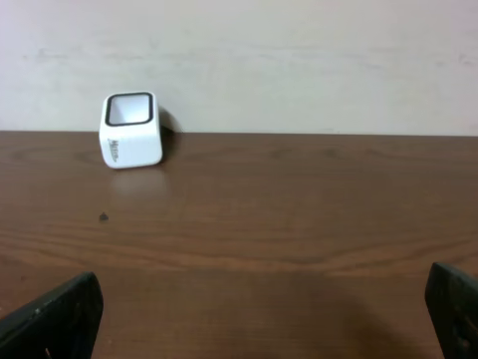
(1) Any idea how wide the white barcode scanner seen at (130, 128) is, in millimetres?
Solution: 86 mm
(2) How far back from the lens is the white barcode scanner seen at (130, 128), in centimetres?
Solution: 47.0 cm
